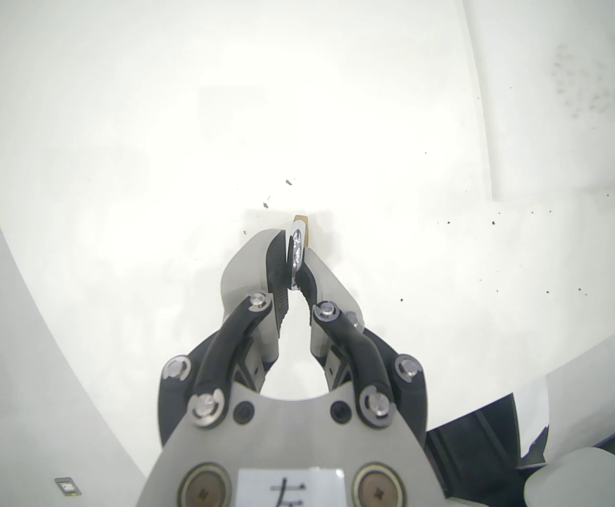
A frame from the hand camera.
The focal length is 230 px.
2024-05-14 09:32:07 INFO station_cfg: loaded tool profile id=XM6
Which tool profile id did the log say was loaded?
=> XM6
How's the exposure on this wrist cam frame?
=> It's very bright, with the white surface close to washed out.
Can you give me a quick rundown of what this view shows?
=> A two-finger gripper reaches in from the bottom over a white surface and has a small shiny metal item with a brownish-yellow part between its fingertips. Small dark specks are scattered around the surface. A pale flat panel or sheet sits at the upper right, and there's something black at the lower right.
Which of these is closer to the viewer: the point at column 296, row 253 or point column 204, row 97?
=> the point at column 296, row 253
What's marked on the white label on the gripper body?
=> A dark handwritten-looking character, partly cut off
